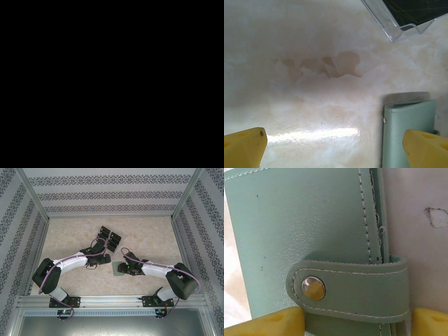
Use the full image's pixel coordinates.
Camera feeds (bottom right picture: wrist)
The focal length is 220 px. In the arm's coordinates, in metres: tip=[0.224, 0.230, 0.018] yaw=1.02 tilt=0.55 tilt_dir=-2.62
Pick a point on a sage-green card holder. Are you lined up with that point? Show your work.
Sage-green card holder: at (300, 225)
Spot straight below the gripper: (358, 317)
Error right in the image ~ -0.023 m
Error up in the image ~ 0.039 m
Image right, in the arm's axes = (cos(yaw), sin(yaw)) = (cos(1.02), sin(1.02)) = (0.523, 0.852)
Image up, in the arm's axes = (-sin(yaw), cos(yaw)) = (-0.852, 0.523)
Move = error right * image right + error up * image up = -0.023 * (0.523, 0.852) + 0.039 * (-0.852, 0.523) = (-0.045, 0.001) m
Goal = tip + move = (0.224, 0.230) + (-0.045, 0.001) = (0.179, 0.231) m
Length of the move = sqrt((-0.045)**2 + 0.001**2) = 0.045 m
Lined up (within 0.02 m)? 0.045 >= 0.02, so no
